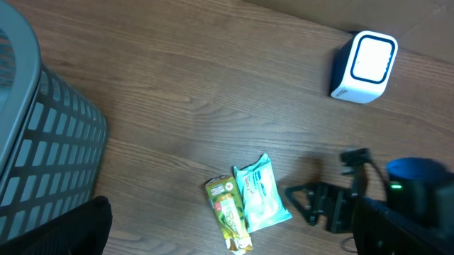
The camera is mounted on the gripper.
* **lateral correction for the green packet near (221, 187):** left
* **the green packet near (221, 187) forward offset from the gripper tips along the tool axis (metres):** 0.255
* **axial distance tip to the grey basket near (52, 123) (metres):** 0.154
* **sideways move to the grey basket (metres):** left: 0.191
